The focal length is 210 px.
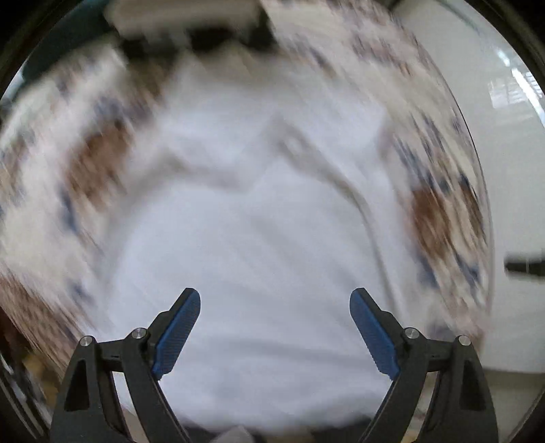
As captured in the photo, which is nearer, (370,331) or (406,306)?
(370,331)

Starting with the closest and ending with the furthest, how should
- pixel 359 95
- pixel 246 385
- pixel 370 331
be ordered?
pixel 370 331 → pixel 246 385 → pixel 359 95

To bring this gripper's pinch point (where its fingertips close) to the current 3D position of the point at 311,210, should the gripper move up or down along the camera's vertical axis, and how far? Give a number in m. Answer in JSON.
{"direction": "up", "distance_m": 0.061}

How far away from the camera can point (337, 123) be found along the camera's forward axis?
0.28m

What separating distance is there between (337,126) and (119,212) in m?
0.33

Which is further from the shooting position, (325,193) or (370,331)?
(325,193)

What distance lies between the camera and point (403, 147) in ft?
0.96

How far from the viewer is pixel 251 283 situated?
0.769 feet

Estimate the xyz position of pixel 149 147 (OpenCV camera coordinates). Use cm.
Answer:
(-17.2, -11.3, 22.5)

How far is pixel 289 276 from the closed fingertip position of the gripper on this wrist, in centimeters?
11.8

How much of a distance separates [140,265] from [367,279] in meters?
0.30

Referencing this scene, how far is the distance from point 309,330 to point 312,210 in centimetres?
15.4

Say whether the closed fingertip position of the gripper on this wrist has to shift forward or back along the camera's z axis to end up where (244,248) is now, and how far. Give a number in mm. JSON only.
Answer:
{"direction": "forward", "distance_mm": 108}

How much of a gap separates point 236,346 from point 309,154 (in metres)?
0.27

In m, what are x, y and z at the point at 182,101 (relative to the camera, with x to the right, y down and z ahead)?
(-0.137, -0.187, 0.235)

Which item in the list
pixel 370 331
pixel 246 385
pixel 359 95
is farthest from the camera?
pixel 359 95

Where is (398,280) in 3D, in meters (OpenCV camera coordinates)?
(0.187, 0.076, 0.277)

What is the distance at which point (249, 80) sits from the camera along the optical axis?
25.4cm

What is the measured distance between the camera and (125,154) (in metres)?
0.22

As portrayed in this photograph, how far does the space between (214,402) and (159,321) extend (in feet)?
0.74

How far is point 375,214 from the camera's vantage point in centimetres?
27.9

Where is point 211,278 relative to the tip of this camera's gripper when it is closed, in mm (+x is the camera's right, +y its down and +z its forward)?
(-76, 20, 95)

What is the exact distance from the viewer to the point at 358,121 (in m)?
0.28

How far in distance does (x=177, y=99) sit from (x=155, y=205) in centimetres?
16.2

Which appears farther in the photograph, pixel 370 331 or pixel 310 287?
pixel 310 287

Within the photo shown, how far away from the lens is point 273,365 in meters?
0.22

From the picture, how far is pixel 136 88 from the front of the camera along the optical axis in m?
0.23
